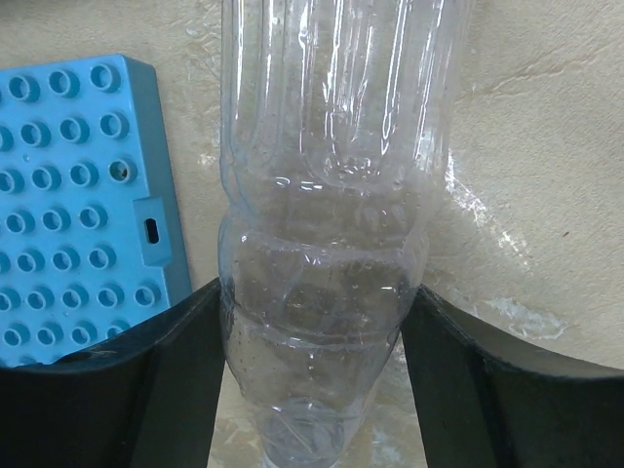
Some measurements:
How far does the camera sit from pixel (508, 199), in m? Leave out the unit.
0.143
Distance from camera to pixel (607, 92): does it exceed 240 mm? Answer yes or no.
No
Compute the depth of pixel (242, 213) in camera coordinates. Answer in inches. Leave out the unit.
5.3
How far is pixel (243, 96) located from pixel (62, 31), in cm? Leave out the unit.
8.0
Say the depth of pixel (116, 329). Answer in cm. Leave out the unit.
15.2
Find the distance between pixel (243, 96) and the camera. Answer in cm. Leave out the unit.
13.5
